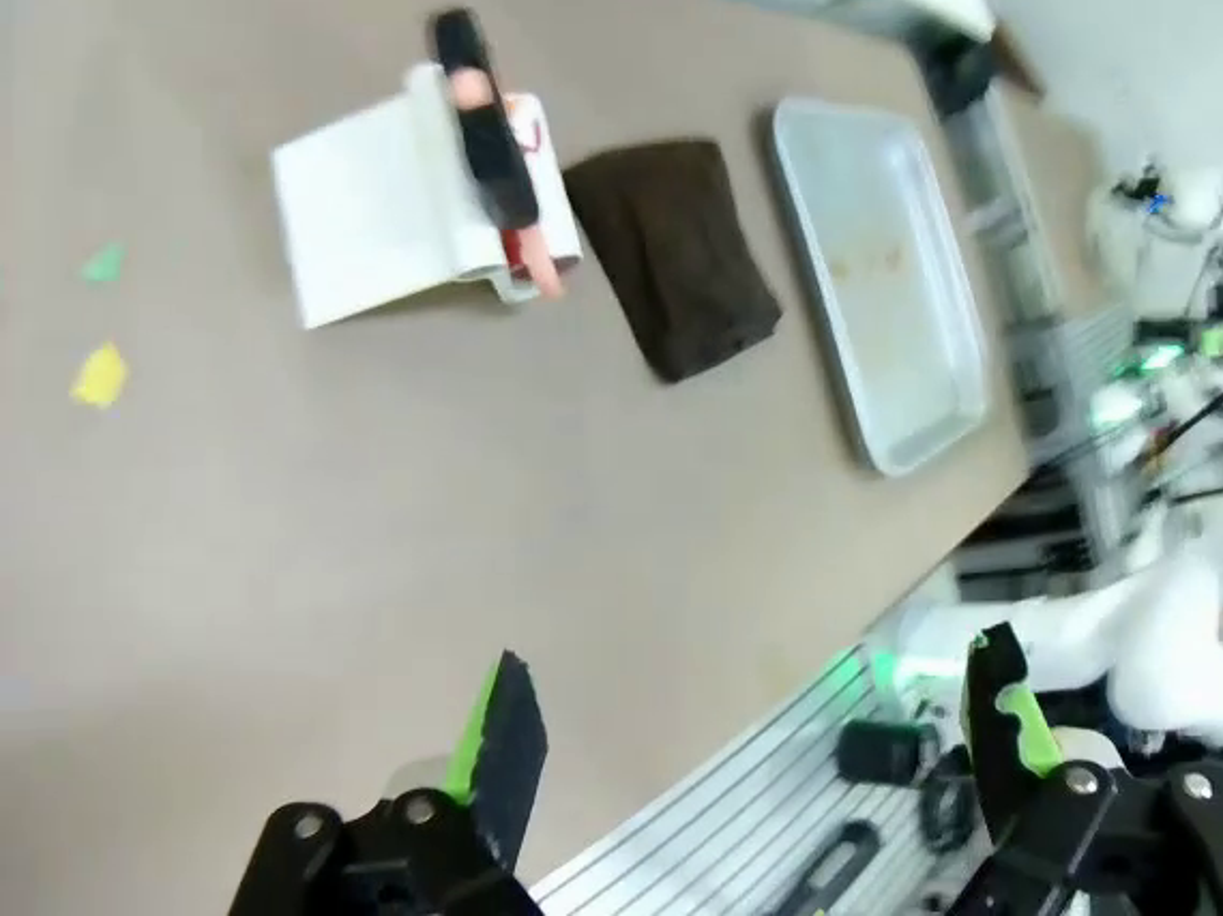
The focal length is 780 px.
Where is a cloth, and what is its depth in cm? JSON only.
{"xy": [655, 202], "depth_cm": 55.4}
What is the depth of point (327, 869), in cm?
8.0
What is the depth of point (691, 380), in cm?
56.1
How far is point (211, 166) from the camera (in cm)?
33.6
